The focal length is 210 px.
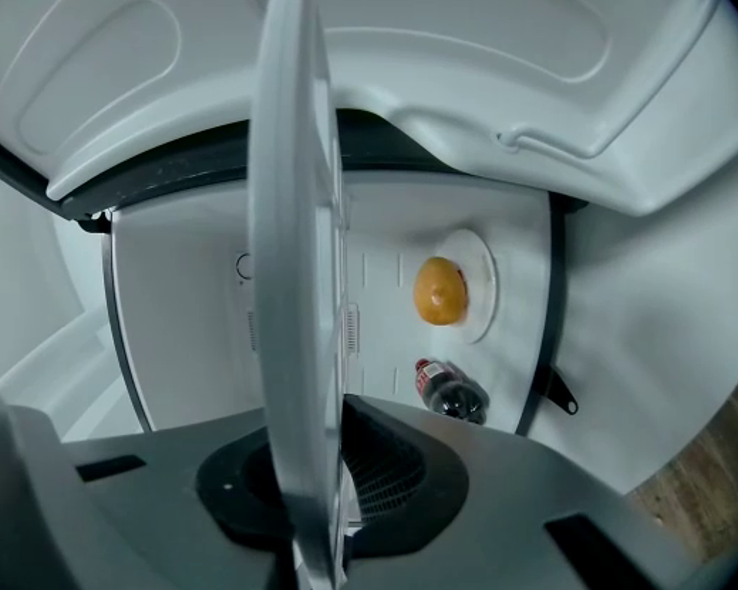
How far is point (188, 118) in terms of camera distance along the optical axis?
0.172 ft

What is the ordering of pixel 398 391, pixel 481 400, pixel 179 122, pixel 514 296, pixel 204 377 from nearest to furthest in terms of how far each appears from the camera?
pixel 179 122
pixel 514 296
pixel 481 400
pixel 204 377
pixel 398 391

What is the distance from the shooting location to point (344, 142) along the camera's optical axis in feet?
0.289

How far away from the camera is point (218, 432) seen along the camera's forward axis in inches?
2.27

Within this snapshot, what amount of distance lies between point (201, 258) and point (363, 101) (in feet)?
1.020

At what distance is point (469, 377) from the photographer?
25.5 cm

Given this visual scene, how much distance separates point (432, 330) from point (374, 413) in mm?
295

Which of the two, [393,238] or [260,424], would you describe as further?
[393,238]

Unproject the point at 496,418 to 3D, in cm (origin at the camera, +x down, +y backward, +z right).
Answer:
(13.6, -20.7, 14.5)

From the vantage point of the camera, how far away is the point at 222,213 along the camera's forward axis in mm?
168

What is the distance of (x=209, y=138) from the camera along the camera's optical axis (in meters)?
0.069

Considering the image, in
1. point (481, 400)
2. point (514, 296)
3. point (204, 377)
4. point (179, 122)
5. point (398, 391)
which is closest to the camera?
point (179, 122)

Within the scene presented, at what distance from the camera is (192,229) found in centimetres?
19.9

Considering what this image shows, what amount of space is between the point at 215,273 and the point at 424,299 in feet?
1.049

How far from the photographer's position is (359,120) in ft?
0.250

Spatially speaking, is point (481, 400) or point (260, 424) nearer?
point (260, 424)

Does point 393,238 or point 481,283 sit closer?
point 481,283

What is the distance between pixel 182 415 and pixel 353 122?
1.185 ft

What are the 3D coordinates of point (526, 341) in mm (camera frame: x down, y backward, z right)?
(44, -182, 150)

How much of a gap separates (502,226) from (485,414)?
207 mm

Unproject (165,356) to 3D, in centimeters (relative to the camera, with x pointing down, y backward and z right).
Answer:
(7.8, -18.9, -24.5)

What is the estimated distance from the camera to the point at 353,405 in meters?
0.091

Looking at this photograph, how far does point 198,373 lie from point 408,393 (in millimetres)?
362
